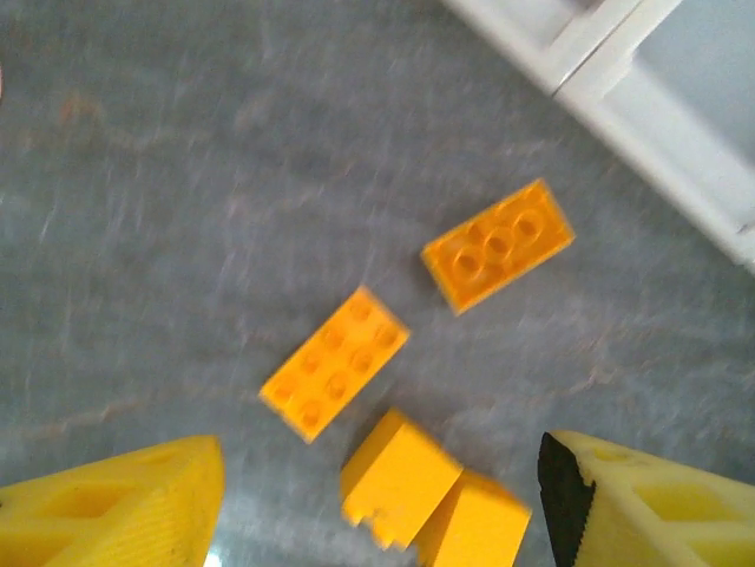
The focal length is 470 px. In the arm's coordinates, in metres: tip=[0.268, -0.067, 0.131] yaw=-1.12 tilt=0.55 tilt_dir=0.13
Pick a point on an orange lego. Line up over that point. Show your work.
Orange lego: at (517, 233)
Where the gripper would land: (332, 382)
Offset right in the picture ≈ 0.082 m
Offset up in the picture ≈ 0.064 m
Picture right, in the arm's axes = (cos(yaw), sin(yaw)) = (cos(-1.12), sin(-1.12)) = (0.436, -0.900)
Picture up, in the arm's axes = (-sin(yaw), cos(yaw)) = (0.900, 0.436)
Move = offset right * picture right + offset up * picture up = 0.082 * (0.436, -0.900) + 0.064 * (0.900, 0.436) = (0.093, -0.046) m
Target = tip + move = (0.268, -0.067) + (0.093, -0.046) = (0.361, -0.113) m
Length of the move = sqrt(0.093^2 + (-0.046)^2) = 0.104 m
Lined up to begin with (within 0.02 m)? 0.104 >= 0.02, so no
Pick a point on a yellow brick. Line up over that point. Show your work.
Yellow brick: at (399, 475)
Where the gripper would land: (332, 382)
Offset right in the picture ≈ 0.024 m
Offset up in the picture ≈ -0.035 m
Picture right, in the arm's axes = (cos(yaw), sin(yaw)) = (cos(-1.12), sin(-1.12)) = (0.436, -0.900)
Picture up, in the arm's axes = (-sin(yaw), cos(yaw)) = (0.900, 0.436)
Move = offset right * picture right + offset up * picture up = 0.024 * (0.436, -0.900) + (-0.035) * (0.900, 0.436) = (-0.021, -0.037) m
Target = tip + move = (0.268, -0.067) + (-0.021, -0.037) = (0.247, -0.104) m
Length of the move = sqrt((-0.021)^2 + (-0.037)^2) = 0.043 m
Lined up to begin with (within 0.02 m)? 0.043 >= 0.02, so no
